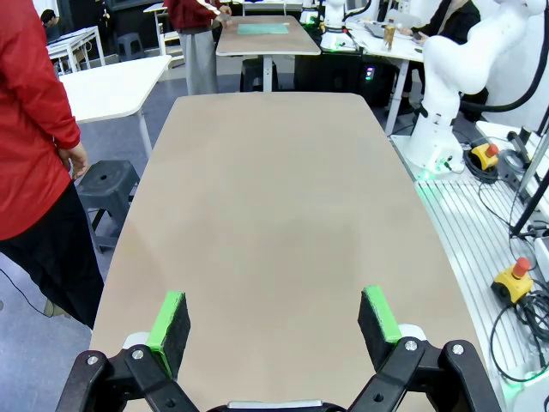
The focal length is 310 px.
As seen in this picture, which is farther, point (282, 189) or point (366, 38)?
point (366, 38)

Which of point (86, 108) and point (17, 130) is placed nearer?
point (17, 130)

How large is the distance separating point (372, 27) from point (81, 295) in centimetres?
237.4

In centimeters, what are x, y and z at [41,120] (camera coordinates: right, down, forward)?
(-48.1, -19.0, 50.2)

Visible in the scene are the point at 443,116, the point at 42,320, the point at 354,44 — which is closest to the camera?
the point at 443,116

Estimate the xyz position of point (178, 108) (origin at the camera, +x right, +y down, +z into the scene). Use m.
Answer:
(-0.282, -0.312, 0.876)

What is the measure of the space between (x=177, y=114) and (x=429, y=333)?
32.49 inches

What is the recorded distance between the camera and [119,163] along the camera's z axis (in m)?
1.438

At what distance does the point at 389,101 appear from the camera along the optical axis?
2873 mm

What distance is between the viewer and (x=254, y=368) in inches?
14.91

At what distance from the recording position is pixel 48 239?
24.54 inches

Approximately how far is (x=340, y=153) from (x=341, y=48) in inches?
51.97

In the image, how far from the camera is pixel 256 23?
207.5 centimetres

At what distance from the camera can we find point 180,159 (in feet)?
2.282

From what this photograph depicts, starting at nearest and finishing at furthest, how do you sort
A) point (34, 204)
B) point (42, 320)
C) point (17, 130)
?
point (17, 130)
point (34, 204)
point (42, 320)

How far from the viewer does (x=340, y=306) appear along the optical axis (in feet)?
1.461

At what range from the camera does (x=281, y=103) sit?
34.87 inches

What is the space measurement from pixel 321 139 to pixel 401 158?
341 mm

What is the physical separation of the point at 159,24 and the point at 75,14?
1.475 metres

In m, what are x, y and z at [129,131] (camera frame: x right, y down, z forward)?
(-1.242, -0.695, 2.445)

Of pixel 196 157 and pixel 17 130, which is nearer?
pixel 17 130

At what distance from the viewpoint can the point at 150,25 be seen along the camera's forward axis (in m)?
3.713

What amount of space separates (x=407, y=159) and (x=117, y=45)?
427.1 cm
